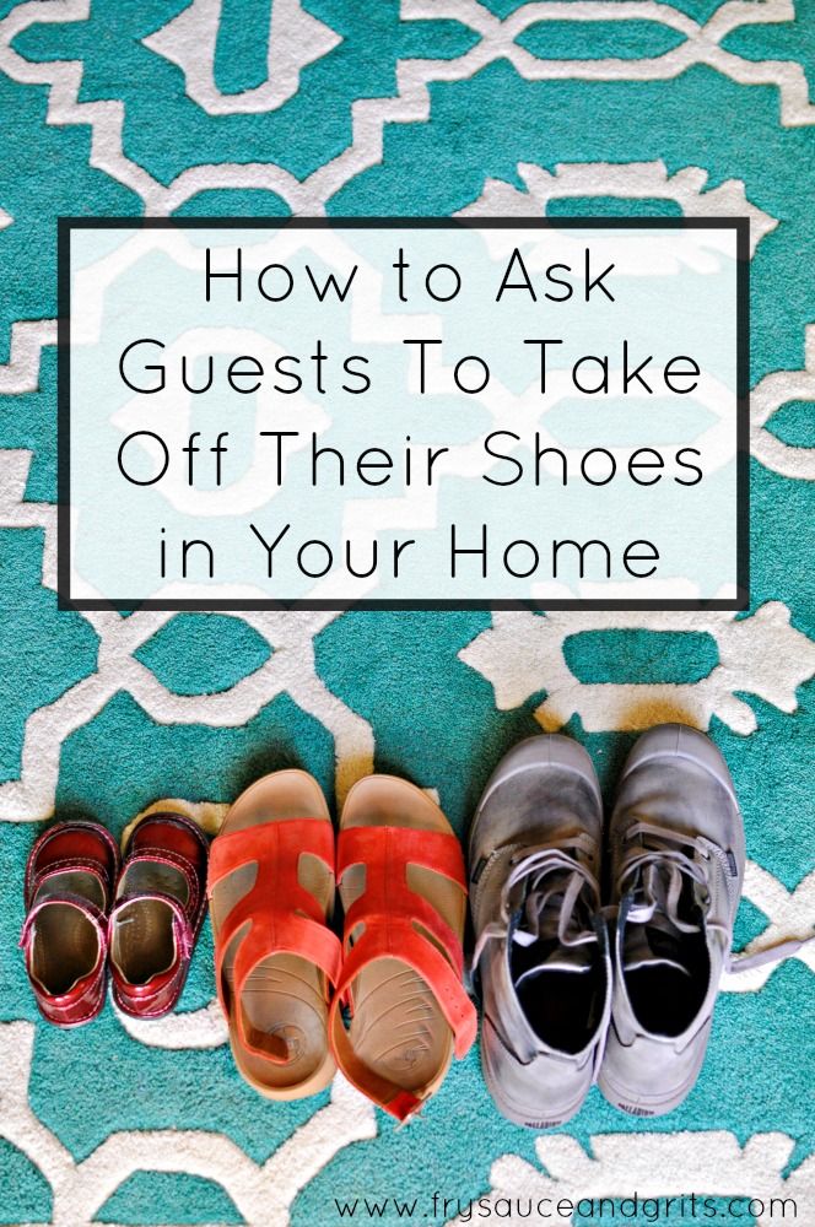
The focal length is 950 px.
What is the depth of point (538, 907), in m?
0.92
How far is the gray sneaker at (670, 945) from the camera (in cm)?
93.2
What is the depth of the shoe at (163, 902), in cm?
97.3
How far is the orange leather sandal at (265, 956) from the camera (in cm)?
94.2
